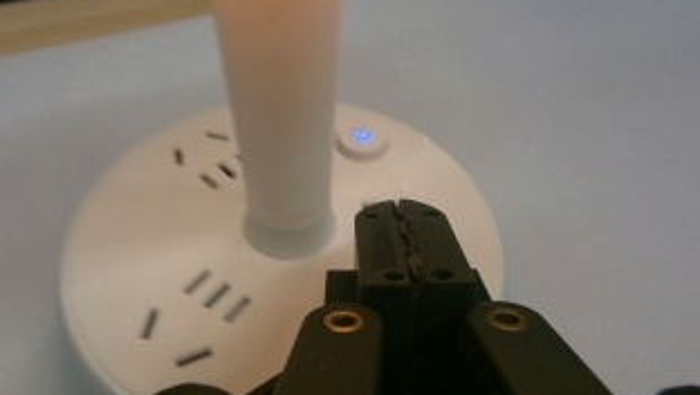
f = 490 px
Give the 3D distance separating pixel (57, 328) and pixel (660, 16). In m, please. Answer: approx. 0.346 metres
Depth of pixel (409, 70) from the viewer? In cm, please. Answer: approx. 23.7 centimetres
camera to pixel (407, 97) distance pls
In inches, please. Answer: approx. 8.7 inches
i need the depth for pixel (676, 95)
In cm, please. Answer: approx. 23.9 centimetres
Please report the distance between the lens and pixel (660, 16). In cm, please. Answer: approx. 29.6 centimetres
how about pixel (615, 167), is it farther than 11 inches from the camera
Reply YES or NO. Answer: NO
